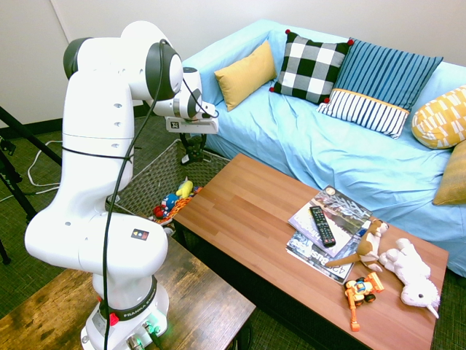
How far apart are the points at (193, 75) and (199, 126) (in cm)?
21.3
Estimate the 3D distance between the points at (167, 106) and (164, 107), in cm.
1.0
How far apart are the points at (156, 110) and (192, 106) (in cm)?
12.0
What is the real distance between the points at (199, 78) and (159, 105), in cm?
16.9
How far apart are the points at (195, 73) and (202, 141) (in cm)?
29.4
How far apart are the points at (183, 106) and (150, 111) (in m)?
0.113
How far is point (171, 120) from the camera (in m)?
1.082
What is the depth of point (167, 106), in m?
0.908
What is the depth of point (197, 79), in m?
0.955
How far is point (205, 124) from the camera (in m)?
1.091
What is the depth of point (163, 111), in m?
0.921
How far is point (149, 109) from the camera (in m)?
0.914
